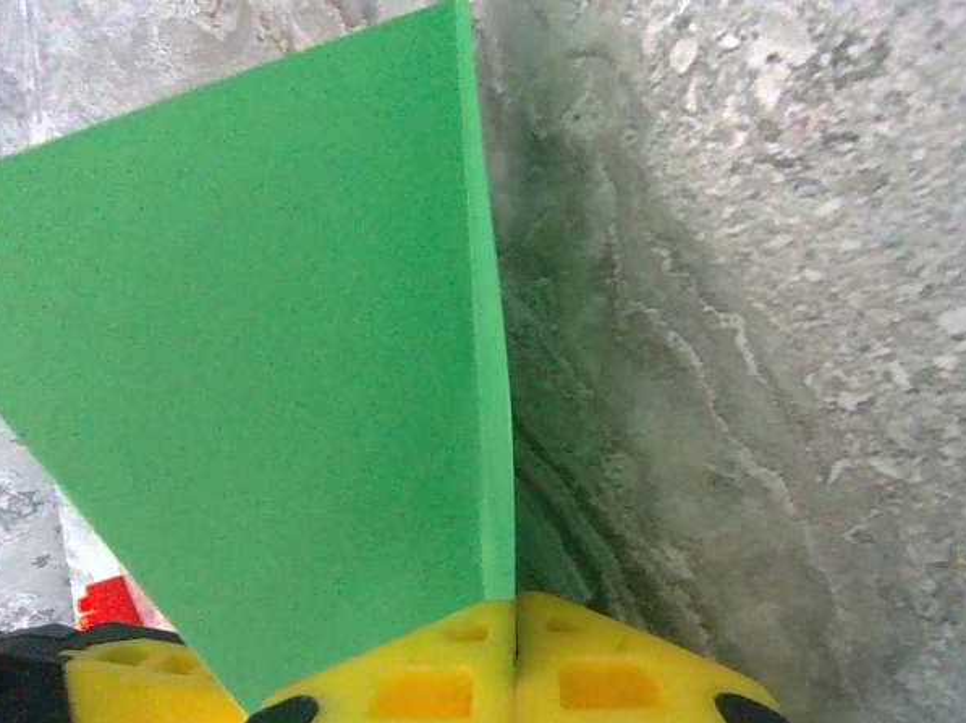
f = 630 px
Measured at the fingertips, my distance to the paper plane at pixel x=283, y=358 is 2 inches.
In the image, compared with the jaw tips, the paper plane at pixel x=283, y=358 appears higher.
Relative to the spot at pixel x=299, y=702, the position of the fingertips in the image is higher.
